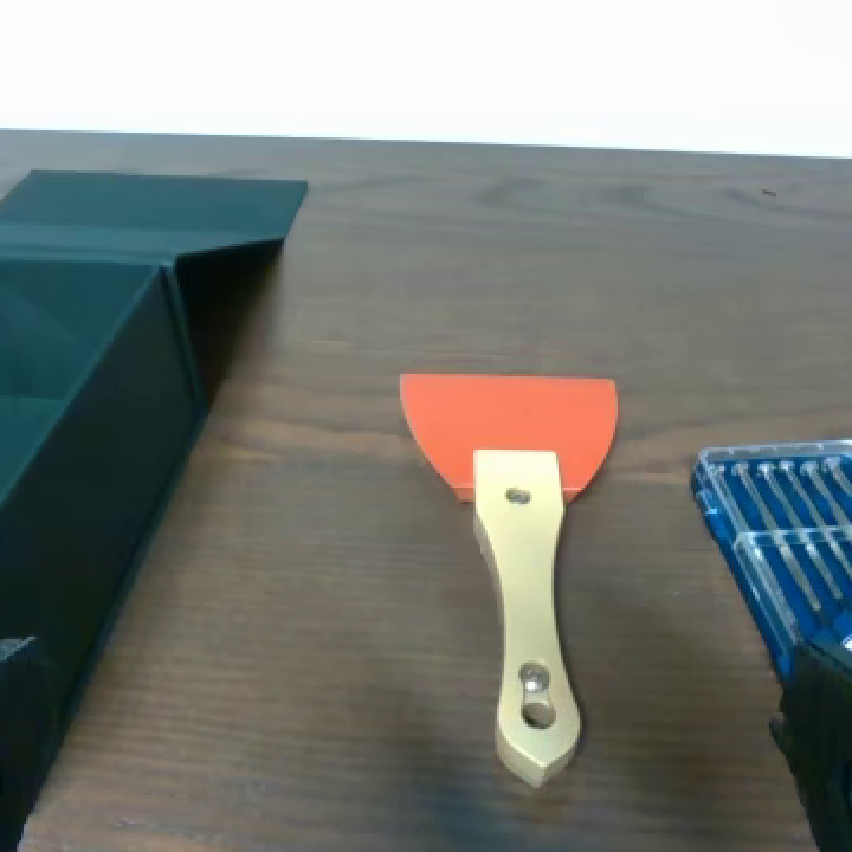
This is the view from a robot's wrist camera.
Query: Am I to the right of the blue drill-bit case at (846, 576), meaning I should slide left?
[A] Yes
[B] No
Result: B
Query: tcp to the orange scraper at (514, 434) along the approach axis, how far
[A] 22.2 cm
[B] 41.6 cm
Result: A
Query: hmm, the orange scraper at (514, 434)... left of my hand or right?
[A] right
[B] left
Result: A
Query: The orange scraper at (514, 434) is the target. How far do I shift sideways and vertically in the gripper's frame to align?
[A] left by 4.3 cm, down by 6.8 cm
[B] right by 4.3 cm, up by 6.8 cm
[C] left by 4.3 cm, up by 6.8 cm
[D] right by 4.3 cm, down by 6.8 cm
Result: D
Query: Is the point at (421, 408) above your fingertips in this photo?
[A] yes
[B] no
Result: A
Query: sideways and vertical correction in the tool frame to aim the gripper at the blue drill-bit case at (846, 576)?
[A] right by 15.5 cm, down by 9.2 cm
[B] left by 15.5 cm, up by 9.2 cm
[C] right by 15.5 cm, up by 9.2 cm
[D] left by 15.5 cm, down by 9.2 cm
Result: A
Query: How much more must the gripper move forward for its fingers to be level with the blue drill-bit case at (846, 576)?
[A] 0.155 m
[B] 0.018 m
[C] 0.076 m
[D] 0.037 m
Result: A
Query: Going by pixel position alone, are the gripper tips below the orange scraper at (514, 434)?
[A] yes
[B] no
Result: A
